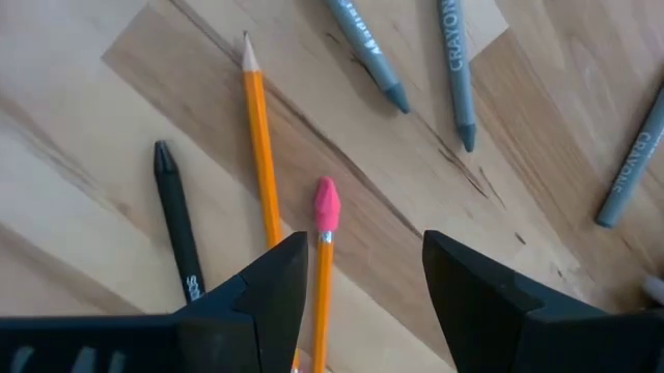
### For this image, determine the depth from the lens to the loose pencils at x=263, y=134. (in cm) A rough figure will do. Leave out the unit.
14

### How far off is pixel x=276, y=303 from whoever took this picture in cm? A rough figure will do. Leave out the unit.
7

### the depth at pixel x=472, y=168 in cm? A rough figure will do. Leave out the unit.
16

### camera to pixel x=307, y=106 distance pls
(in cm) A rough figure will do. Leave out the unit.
14

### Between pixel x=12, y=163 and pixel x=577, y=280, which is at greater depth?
pixel x=577, y=280

